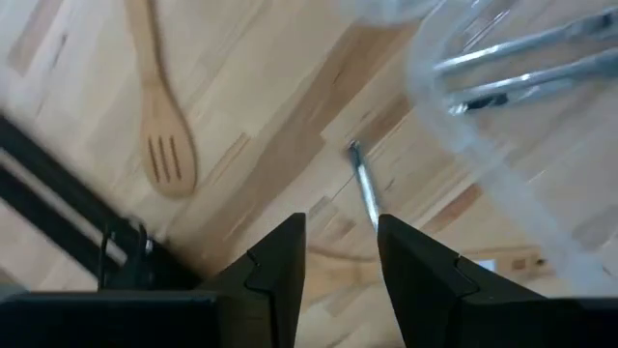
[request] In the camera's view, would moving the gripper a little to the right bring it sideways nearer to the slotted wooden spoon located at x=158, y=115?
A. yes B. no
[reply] B.
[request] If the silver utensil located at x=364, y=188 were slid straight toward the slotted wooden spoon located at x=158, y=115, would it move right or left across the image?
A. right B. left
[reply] B.
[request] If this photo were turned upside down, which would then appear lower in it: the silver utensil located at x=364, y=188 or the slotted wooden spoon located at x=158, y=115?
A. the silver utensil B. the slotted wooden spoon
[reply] B.
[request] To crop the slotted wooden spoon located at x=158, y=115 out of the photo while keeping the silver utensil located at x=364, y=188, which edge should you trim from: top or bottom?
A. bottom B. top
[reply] B.
